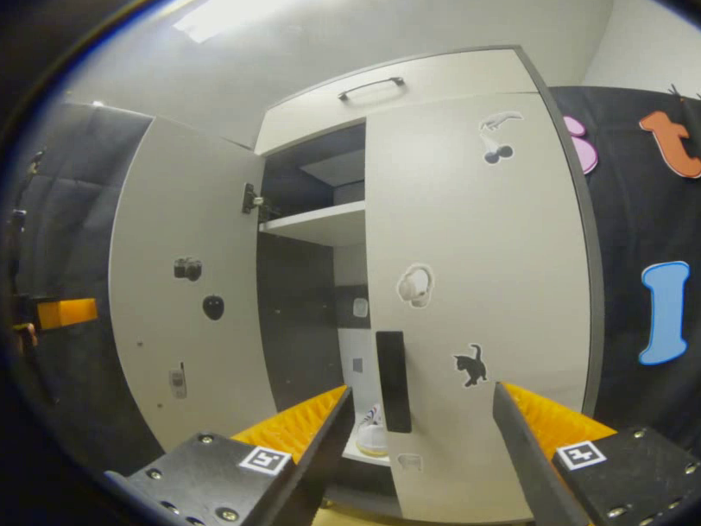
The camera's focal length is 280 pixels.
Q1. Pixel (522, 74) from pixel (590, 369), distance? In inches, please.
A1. 18.8 inches

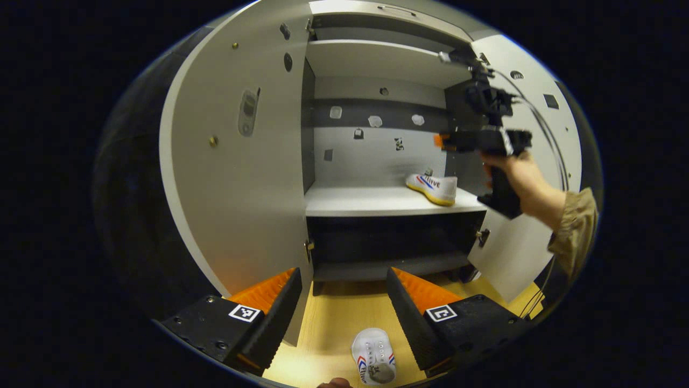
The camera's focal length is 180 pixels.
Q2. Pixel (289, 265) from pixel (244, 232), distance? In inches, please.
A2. 5.1 inches

